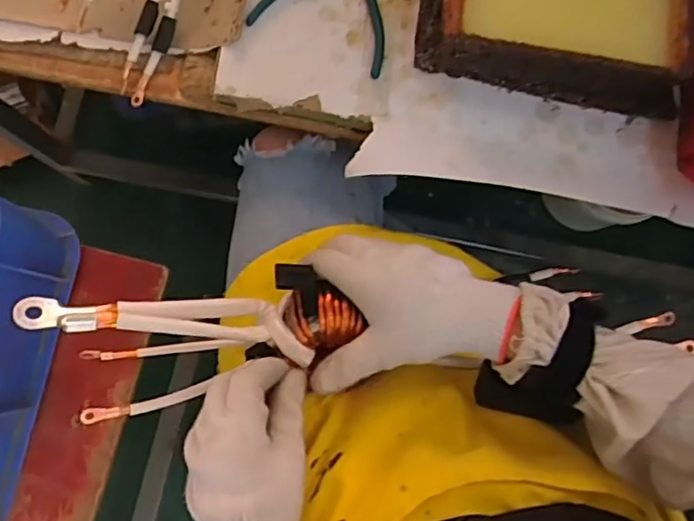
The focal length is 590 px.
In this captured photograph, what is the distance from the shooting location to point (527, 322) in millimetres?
383

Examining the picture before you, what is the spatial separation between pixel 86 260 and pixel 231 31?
272 millimetres

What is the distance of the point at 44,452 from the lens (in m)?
0.56

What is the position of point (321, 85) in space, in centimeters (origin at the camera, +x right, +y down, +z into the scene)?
(-2.3, -15.7, 51.7)

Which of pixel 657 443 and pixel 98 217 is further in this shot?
pixel 98 217

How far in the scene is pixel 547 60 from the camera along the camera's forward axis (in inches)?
18.72

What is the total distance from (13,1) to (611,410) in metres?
0.61

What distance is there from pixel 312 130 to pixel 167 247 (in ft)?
2.99

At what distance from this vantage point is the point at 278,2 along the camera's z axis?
522 mm

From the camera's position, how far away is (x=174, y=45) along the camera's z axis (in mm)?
538

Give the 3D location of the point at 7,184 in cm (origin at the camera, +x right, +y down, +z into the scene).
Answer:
(-75.7, -17.0, 127.6)

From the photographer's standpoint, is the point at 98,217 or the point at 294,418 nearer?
the point at 294,418

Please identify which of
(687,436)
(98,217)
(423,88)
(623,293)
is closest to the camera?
(687,436)

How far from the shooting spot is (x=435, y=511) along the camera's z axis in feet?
1.27

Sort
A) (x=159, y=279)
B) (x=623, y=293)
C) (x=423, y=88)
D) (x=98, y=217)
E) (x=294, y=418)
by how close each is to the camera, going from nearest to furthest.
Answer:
(x=294, y=418), (x=423, y=88), (x=159, y=279), (x=98, y=217), (x=623, y=293)

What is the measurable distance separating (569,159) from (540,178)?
3.6 centimetres

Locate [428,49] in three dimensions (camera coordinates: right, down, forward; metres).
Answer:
(0.074, -0.192, 0.523)

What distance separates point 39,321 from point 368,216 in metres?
0.32

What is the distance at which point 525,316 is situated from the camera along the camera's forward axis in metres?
0.39

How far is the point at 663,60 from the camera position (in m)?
0.47

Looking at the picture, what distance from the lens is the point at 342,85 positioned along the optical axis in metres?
0.52

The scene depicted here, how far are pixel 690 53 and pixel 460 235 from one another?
764mm

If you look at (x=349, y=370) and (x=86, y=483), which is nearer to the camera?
(x=349, y=370)
